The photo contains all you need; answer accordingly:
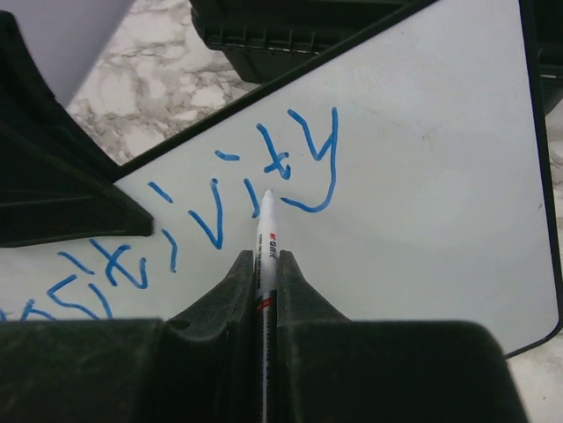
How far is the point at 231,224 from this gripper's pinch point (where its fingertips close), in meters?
0.06

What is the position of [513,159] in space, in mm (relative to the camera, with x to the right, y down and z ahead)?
(138, -32, 206)

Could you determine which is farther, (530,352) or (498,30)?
(530,352)

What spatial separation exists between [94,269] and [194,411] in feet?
0.68

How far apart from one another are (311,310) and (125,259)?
15.9cm

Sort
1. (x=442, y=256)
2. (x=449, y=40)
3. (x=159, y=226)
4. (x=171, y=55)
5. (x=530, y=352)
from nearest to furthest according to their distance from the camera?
(x=449, y=40) → (x=159, y=226) → (x=442, y=256) → (x=530, y=352) → (x=171, y=55)

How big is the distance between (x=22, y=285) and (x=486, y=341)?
260mm

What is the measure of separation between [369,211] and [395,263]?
0.05 metres

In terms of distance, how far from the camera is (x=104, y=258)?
0.21 meters

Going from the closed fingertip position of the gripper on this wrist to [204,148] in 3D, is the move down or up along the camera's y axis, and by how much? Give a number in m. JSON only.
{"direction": "up", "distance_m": 0.054}

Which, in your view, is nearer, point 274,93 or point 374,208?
point 274,93

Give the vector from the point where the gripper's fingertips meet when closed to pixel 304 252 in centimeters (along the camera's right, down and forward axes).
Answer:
(1.9, 0.5, 7.0)

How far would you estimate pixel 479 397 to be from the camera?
31 millimetres

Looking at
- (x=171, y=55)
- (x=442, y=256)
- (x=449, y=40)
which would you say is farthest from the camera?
(x=171, y=55)

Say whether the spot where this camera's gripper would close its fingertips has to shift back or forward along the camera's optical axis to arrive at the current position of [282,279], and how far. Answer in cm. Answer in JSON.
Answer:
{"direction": "back", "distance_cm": 3.9}

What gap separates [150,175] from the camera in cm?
18.7

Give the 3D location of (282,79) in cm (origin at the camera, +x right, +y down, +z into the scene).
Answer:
(-0.1, -6.7, 17.2)

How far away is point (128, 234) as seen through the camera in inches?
7.67

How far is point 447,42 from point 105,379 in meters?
0.20

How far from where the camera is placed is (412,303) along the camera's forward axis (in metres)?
0.25

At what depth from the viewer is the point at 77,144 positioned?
0.586 ft

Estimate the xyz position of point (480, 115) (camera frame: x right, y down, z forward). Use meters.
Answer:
(0.112, -0.055, 0.194)

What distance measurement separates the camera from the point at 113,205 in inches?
7.18

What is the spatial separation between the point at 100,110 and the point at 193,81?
0.18m

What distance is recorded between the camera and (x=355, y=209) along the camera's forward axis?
209mm

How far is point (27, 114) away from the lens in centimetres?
15.7

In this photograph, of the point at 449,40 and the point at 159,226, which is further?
the point at 159,226
